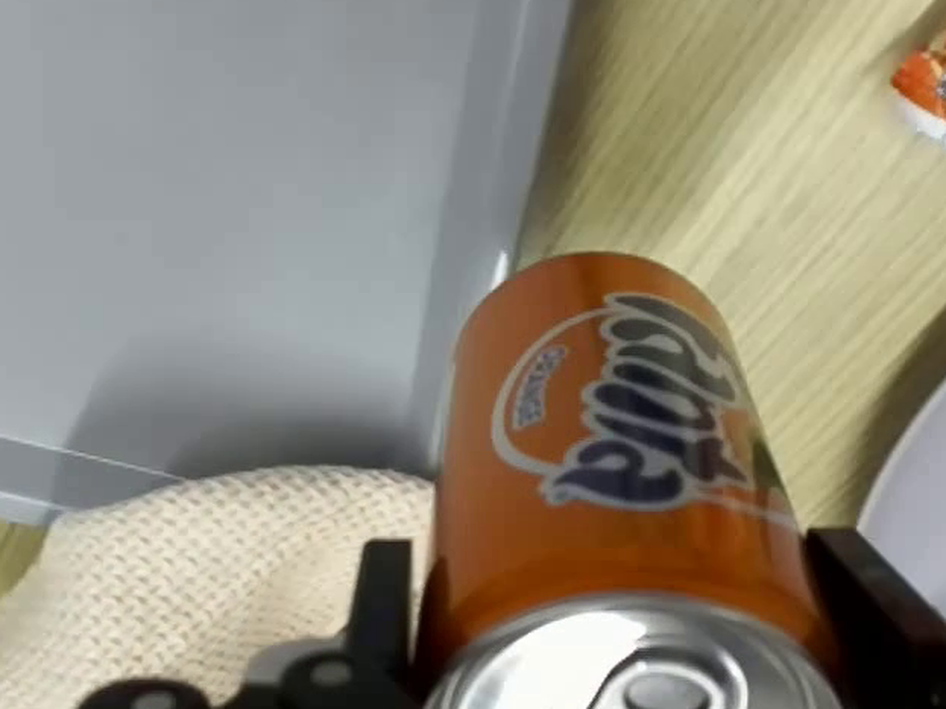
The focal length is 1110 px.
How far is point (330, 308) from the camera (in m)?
0.293
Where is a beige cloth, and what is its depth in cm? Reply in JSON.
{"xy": [189, 576], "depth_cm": 28.9}
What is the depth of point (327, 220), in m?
0.278
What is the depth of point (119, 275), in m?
0.299
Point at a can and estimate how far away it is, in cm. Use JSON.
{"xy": [627, 636], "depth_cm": 13.0}
